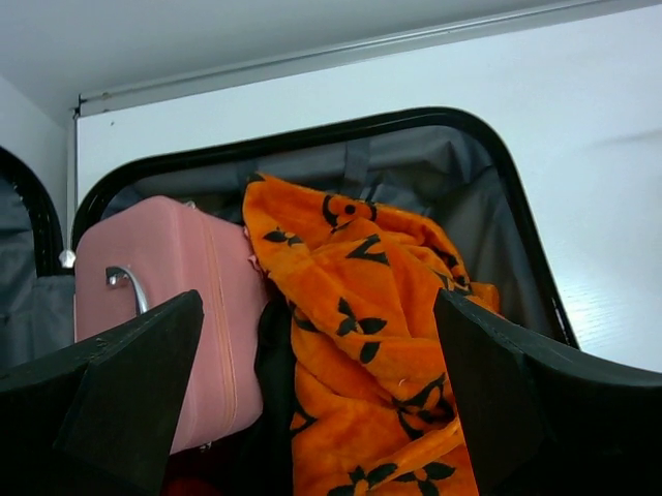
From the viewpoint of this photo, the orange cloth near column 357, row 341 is 11.6 inches away.
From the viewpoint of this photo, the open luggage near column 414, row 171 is 16.4 inches away.
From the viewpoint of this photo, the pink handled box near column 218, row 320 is 12.6 inches away.
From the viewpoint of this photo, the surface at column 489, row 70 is 21.9 inches away.
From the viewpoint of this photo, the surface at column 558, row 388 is 2.7 inches away.
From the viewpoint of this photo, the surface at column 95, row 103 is 23.0 inches away.
